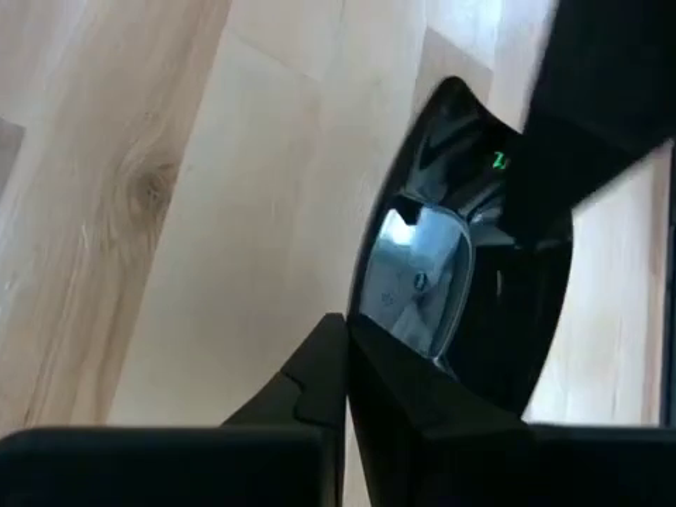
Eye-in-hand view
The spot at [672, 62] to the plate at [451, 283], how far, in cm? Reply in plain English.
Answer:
The distance separating the spot at [672, 62] and the plate at [451, 283] is roughly 7.0 centimetres.
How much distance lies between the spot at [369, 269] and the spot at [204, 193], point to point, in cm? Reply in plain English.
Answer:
Measured in 3D, the distance from the spot at [369, 269] to the spot at [204, 193] is 6.6 centimetres.
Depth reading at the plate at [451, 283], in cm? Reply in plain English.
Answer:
Measured from the camera, the plate at [451, 283] is 13.4 centimetres away.
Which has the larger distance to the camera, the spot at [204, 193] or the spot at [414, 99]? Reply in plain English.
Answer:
Depth comparison of the spot at [204, 193] and the spot at [414, 99]: the farther is the spot at [414, 99].
